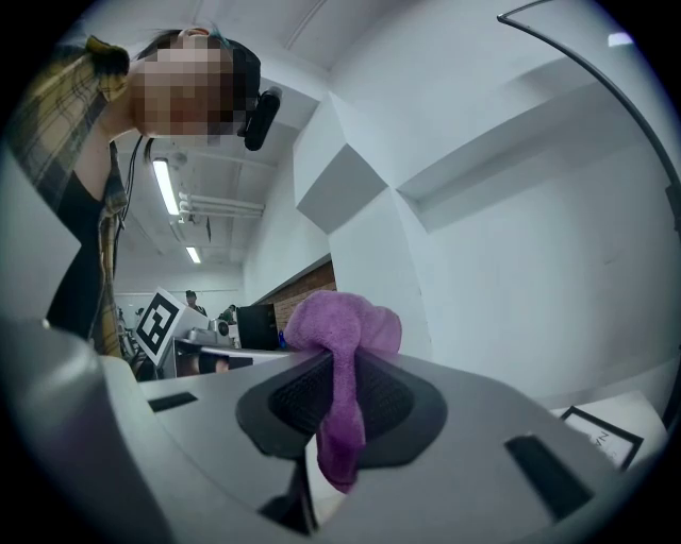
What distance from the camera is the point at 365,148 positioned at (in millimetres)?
502

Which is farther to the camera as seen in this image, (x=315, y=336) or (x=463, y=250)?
(x=463, y=250)

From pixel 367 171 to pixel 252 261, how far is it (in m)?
3.40

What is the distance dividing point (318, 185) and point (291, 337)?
24.90 inches

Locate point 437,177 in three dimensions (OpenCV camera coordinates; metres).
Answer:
(0.330, -0.315, 0.477)

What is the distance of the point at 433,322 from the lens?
0.43 metres

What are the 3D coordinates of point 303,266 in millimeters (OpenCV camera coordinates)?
(-307, -8, 1198)

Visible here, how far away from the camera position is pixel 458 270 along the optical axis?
50.0 cm

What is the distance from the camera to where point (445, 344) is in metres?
0.46

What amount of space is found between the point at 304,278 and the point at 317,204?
925 mm

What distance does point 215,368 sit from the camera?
112mm

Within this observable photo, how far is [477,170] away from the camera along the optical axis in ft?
1.37

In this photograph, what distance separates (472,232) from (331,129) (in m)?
0.66

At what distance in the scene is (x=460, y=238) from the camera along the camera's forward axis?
49.3 cm

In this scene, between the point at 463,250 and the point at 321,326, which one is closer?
the point at 321,326

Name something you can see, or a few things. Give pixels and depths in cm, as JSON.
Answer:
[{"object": "cloth", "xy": [343, 323], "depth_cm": 10.1}]

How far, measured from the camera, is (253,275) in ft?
10.15

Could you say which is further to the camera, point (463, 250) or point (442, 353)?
point (463, 250)
